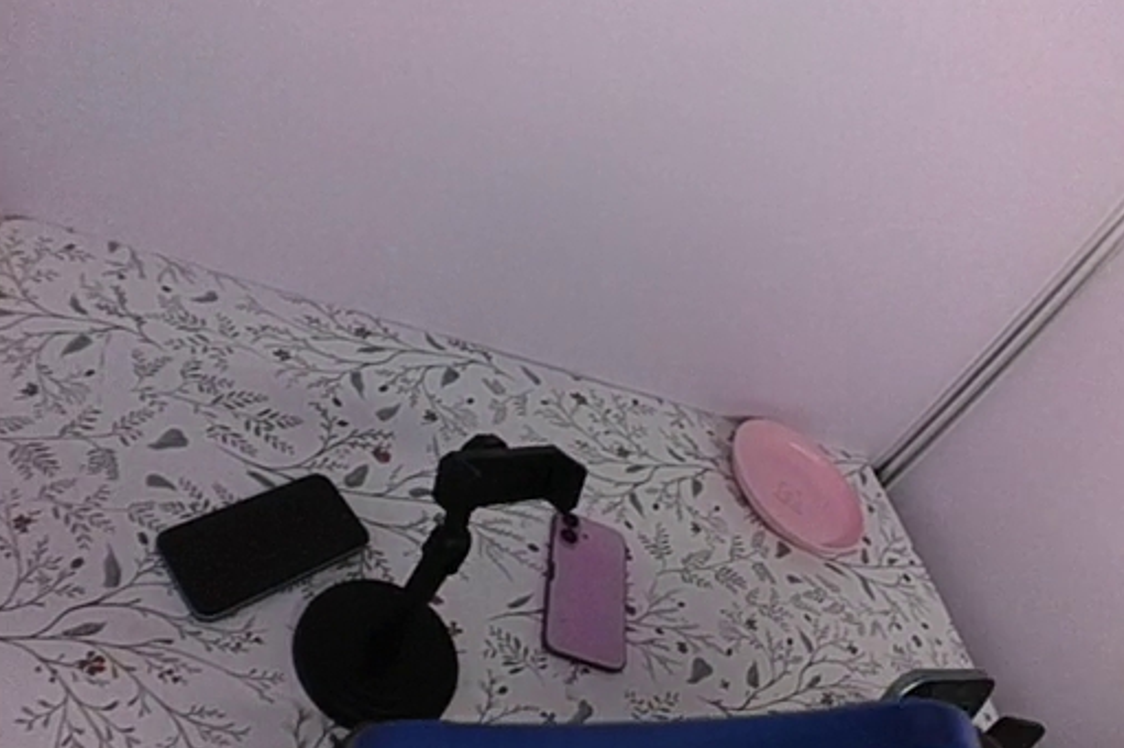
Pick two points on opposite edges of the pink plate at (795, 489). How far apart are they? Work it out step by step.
True span: about 19.6 cm
Opposite edges: (737, 431), (852, 546)
Span in pixels = sqrt((852 - 737)^2 + (546 - 431)^2) = 163 px
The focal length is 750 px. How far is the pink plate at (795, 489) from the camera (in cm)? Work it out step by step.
Depth = focal length * true span / span in pixels = 750 * 19.6 / 163 = 90.2 cm
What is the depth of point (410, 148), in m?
0.583
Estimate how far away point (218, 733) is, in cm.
35.1
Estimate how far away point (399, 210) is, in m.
0.622
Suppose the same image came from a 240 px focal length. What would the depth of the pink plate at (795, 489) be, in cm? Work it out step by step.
Depth = focal length * true span / span in pixels = 240 * 19.6 / 163 = 28.9 cm
